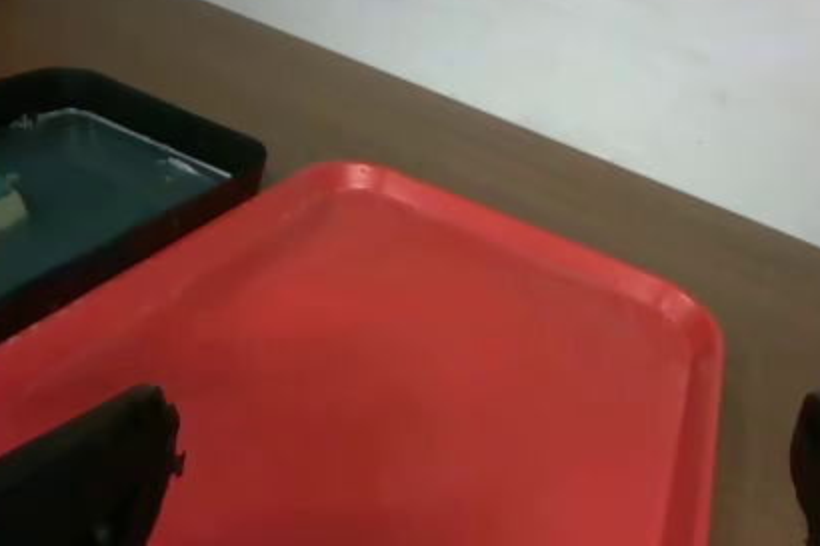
**How far forward, along the gripper's axis, is the tray at <439, 383> from the tips of the jaws in centimetres?**
19.0 cm

**For alignment with the tray at <439, 383>, what lateral step should the arm take in centimetres?**
left by 2.3 cm

